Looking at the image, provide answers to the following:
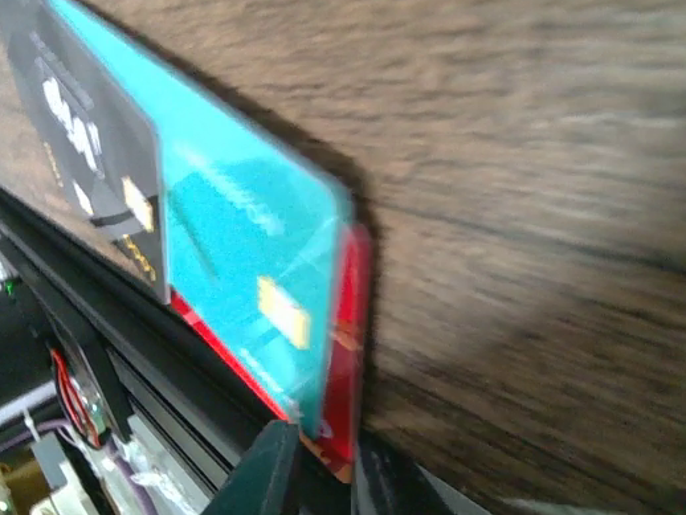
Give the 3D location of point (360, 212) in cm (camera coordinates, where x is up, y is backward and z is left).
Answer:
(0.5, -6.0, -0.2)

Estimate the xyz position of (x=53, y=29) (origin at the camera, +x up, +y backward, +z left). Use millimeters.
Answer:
(47, -104, 60)

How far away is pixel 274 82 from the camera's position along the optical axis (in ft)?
0.203

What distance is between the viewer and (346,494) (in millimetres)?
120

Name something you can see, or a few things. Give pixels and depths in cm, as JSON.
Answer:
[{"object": "red card", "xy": [347, 332], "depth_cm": 6.9}]

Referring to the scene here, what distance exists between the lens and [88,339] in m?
0.223

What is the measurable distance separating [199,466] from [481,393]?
155mm

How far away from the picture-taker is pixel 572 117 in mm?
38

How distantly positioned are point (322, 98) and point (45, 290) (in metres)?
0.259

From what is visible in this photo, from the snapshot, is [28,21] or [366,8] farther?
[28,21]

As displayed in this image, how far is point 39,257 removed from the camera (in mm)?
278

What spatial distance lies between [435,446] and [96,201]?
0.366 feet

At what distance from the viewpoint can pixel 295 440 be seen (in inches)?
3.36

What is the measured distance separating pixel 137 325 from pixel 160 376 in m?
0.036

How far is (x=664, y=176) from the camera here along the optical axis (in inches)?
1.40

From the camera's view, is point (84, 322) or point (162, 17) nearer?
point (162, 17)

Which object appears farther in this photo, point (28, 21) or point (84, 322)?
point (84, 322)

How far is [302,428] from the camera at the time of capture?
0.093m
